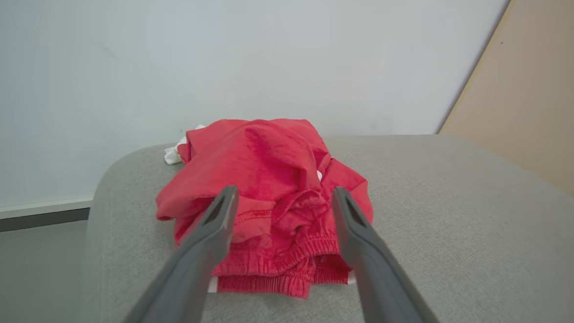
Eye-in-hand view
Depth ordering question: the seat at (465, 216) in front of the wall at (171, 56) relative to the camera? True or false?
True.
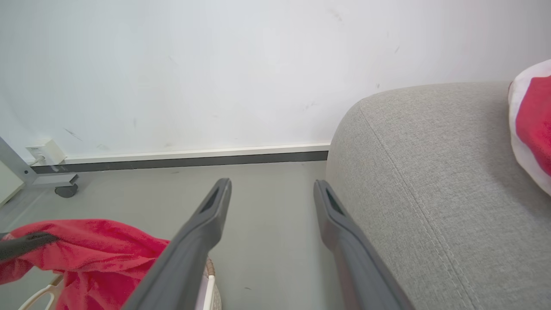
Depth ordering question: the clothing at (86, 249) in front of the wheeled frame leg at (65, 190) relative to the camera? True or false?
True.
